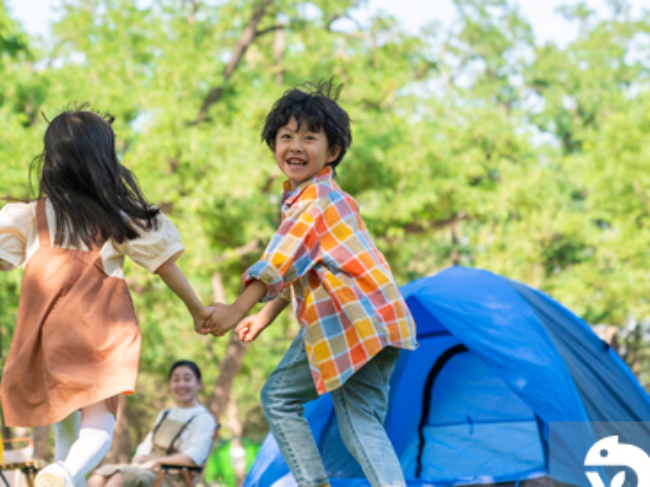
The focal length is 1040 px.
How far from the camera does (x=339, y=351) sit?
4.29m

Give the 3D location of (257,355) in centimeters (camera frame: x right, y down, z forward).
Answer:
(-170, 281, 2618)

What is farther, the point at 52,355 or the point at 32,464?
the point at 32,464

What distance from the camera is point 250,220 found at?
2085 centimetres

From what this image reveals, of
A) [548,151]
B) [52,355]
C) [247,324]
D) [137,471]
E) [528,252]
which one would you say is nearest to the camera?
[52,355]

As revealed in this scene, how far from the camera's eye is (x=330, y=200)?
14.6ft

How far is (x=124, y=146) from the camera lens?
20.7m

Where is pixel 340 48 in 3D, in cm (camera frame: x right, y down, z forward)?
(39, -488, 2592)

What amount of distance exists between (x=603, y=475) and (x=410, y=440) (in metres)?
1.74

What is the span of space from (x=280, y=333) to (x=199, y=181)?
237 inches

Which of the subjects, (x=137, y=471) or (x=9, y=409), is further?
(x=137, y=471)

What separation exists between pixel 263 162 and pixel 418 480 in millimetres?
13645

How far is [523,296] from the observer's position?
690 centimetres

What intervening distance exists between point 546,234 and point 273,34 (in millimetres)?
8283

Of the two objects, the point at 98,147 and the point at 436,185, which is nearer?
the point at 98,147

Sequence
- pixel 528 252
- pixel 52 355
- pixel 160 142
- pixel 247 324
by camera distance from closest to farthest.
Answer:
pixel 52 355
pixel 247 324
pixel 160 142
pixel 528 252

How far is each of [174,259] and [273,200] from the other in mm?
16808

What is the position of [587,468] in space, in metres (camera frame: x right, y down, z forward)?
(1.46, 1.25, 5.93)

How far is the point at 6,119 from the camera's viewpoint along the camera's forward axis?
19.0 m

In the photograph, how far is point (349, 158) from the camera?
2142 cm

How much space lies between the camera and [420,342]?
730 centimetres

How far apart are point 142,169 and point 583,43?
22.7m

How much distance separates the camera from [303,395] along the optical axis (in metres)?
4.61
